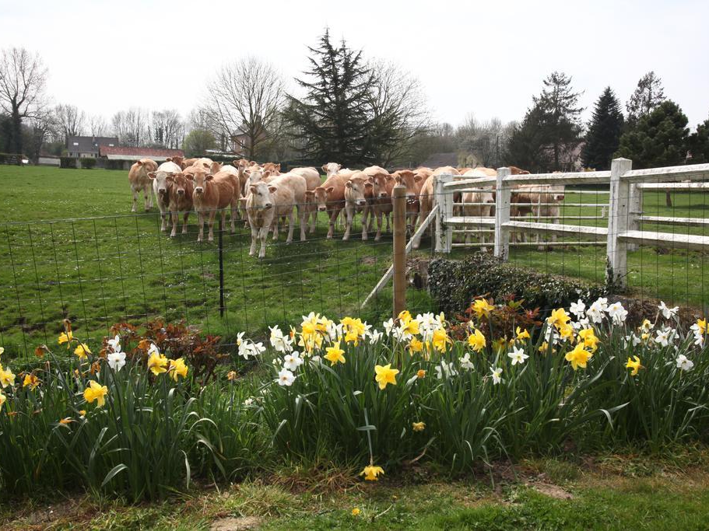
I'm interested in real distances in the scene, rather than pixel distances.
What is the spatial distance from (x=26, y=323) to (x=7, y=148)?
6048 cm

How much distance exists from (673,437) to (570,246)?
9691 mm

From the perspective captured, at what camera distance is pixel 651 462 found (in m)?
4.07

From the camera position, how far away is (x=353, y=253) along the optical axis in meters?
13.9

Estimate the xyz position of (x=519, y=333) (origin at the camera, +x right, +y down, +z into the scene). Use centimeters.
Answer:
(113, 47, 446)

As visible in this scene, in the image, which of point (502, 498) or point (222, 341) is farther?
point (222, 341)

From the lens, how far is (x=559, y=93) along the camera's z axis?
58273 millimetres

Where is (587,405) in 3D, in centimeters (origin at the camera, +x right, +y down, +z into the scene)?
(153, 92, 429)

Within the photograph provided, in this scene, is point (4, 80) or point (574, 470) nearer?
point (574, 470)

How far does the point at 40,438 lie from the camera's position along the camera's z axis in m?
3.73

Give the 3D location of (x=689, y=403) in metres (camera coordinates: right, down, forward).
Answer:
(2.24, 0.93, 4.38)

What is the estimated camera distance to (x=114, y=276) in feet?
40.6

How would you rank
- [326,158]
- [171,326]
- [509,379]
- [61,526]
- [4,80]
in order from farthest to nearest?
[4,80]
[326,158]
[171,326]
[509,379]
[61,526]

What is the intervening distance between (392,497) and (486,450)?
25.7 inches

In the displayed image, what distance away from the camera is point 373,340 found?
14.9 feet

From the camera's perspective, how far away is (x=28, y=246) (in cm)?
1446

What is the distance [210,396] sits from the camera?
4.22 meters

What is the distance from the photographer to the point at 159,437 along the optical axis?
3.62m

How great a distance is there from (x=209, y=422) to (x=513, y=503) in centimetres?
180

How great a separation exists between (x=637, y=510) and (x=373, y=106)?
4468 centimetres

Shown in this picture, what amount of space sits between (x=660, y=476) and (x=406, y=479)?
1511 mm

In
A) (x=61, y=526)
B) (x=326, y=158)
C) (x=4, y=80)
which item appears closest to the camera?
(x=61, y=526)

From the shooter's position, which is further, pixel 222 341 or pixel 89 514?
pixel 222 341
